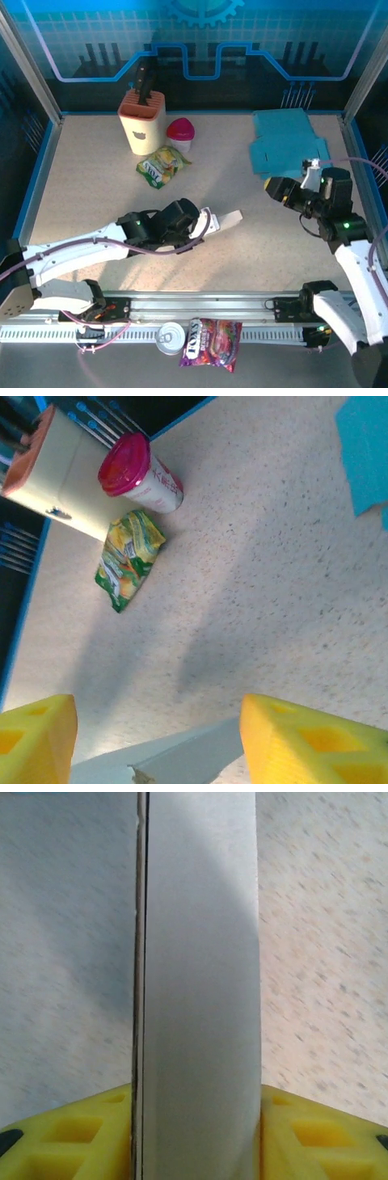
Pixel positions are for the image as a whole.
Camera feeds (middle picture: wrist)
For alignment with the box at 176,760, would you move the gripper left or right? right
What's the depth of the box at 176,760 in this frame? approximately 7.9 inches
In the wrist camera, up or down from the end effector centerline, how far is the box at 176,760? 4.4 inches down
